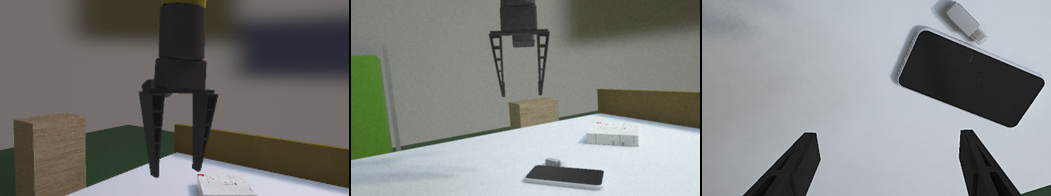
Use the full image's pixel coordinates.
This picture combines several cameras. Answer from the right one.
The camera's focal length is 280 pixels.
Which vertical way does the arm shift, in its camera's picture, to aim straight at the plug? up
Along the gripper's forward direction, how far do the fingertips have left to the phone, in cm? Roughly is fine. 15
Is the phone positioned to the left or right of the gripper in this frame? right
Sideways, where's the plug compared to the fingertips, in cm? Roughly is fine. 6 to the right
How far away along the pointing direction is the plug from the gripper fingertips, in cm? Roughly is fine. 14
